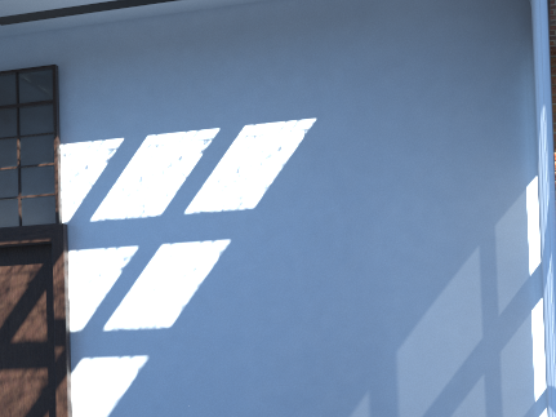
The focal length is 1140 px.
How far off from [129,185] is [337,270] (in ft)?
5.77

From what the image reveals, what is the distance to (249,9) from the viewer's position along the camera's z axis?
29.2ft

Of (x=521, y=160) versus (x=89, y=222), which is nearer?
(x=521, y=160)

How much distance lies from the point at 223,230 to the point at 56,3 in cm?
210

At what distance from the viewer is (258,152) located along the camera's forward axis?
8716 millimetres

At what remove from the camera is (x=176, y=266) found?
872 centimetres

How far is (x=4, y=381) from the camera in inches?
352

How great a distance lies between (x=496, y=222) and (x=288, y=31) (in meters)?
2.09

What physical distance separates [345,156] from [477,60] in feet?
3.70

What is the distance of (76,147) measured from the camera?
29.6 feet

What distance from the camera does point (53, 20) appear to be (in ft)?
29.4

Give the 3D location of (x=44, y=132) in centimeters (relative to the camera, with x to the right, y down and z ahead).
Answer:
(-185, -61, 906)

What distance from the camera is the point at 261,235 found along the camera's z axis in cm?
862

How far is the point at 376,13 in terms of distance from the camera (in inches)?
342

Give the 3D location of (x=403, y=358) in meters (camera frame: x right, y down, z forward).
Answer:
(0.89, 1.07, 8.27)

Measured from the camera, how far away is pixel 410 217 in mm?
8416

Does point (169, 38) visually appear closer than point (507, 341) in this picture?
No

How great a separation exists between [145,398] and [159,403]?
122mm

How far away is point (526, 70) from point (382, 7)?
1.13 m

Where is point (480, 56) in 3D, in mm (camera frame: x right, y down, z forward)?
(1407, -1054, 8484)
